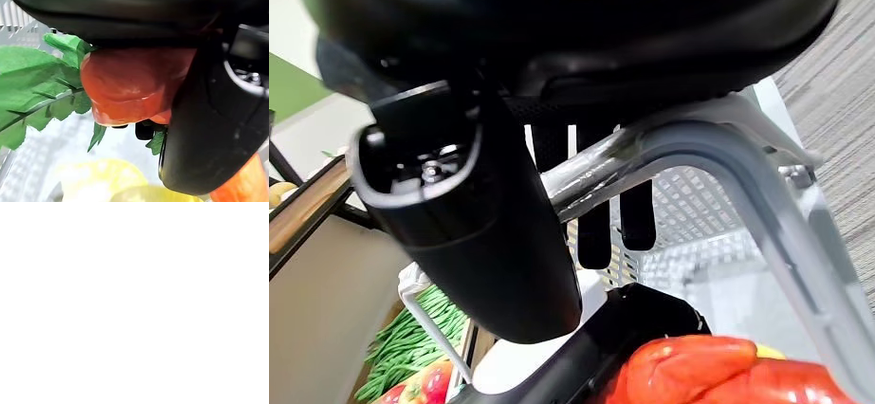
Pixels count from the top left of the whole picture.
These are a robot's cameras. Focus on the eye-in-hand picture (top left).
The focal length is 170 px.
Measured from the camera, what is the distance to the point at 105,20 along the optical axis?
0.057 meters

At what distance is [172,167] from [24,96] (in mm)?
86

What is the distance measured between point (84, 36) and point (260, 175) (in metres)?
0.123

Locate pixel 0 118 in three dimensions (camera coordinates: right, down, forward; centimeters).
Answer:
(-6.6, 0.8, 9.7)

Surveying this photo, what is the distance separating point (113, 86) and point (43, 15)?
3.2 cm

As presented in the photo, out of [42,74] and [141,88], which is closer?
[141,88]

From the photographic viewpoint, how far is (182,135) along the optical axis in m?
0.071

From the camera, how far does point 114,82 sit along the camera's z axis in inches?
2.83

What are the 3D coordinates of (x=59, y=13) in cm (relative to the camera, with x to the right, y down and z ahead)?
(-2.3, -2.7, 5.7)

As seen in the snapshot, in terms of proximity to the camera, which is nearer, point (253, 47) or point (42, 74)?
point (253, 47)

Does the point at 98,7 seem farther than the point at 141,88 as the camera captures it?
No

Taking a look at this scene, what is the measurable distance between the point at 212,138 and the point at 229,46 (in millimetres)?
33

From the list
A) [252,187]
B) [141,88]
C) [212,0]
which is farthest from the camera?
[252,187]

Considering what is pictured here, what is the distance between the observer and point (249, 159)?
62mm

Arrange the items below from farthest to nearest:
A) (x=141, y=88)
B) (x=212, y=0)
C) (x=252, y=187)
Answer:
(x=252, y=187) > (x=141, y=88) > (x=212, y=0)

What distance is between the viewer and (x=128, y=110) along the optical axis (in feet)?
0.249

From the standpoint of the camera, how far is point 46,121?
0.349 feet

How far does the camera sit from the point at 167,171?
0.092m

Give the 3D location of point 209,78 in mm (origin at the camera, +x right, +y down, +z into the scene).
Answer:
(24, -7, 52)

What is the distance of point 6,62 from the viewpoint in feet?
0.317

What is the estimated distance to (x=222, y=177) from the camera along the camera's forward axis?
2.84 inches

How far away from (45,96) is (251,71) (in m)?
0.100
